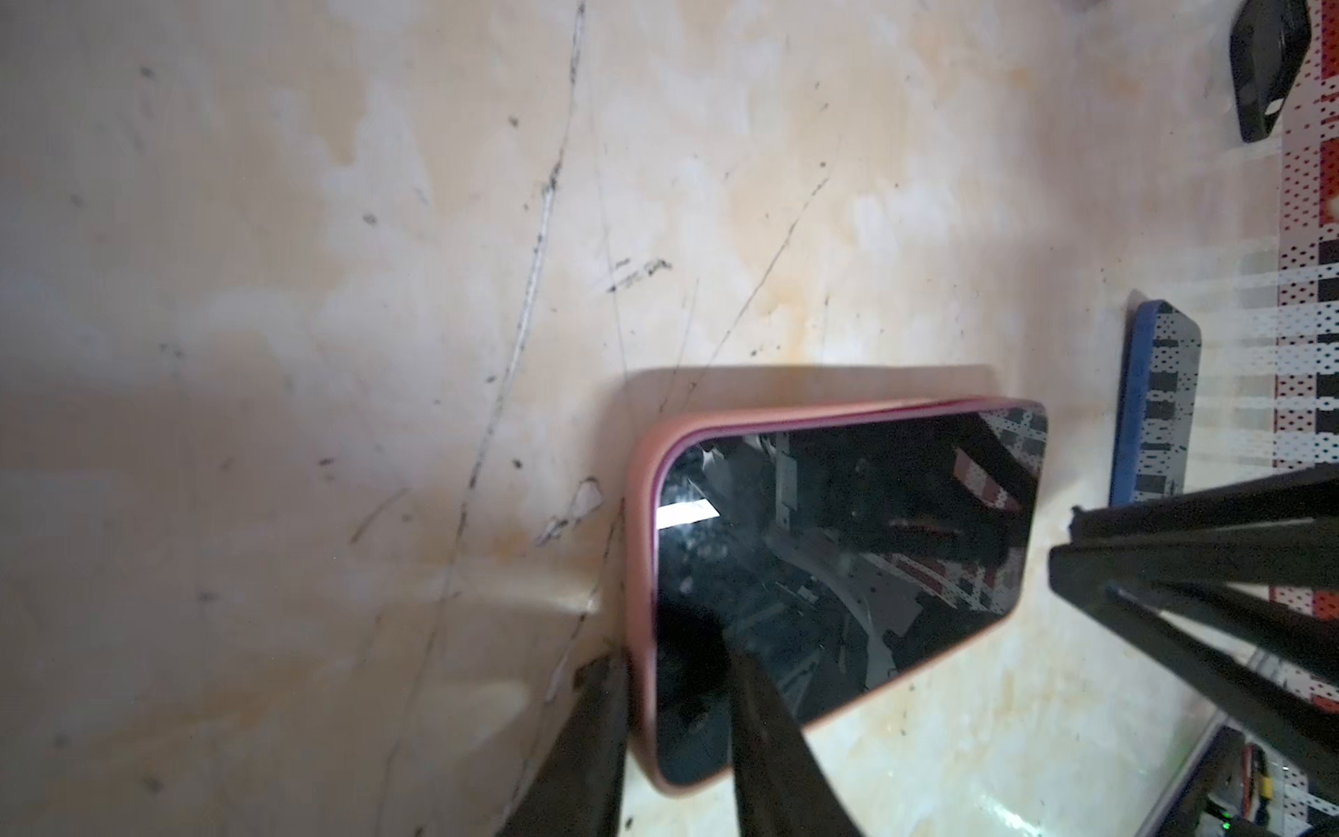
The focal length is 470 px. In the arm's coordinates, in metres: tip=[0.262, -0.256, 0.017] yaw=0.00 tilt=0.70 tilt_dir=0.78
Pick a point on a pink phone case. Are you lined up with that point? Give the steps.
Pink phone case: at (681, 431)
Spot straight below the gripper: (675, 686)
Offset right in the picture: about 0.001 m
Offset up in the picture: about 0.048 m
Picture right, in the arm's axes = (cos(yaw), sin(yaw)) = (cos(0.00), sin(0.00)) = (1.000, 0.000)
Picture up, in the arm's axes = (-sin(yaw), cos(yaw)) = (0.000, 1.000)
Move = offset right * picture right + offset up * picture up = 0.001 * (1.000, 0.000) + 0.048 * (0.000, 1.000) = (0.001, 0.048) m
New position = tip + move = (0.262, -0.256) + (0.001, 0.048) = (0.263, -0.208) m
Distance to move = sqrt(0.001^2 + 0.048^2) = 0.048 m
Lined up (within 0.02 m)? 0.048 >= 0.02, so no
